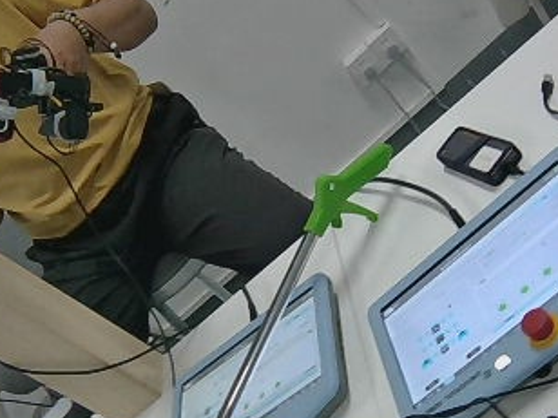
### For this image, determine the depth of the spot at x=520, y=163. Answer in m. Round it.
0.98 meters

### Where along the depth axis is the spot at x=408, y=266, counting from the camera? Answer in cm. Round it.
102 centimeters

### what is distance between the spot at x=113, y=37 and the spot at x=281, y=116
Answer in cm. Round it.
108 centimeters

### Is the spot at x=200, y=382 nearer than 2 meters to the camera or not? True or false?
true

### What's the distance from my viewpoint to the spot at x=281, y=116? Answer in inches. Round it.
99 inches

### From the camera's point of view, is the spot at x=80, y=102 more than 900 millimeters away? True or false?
true

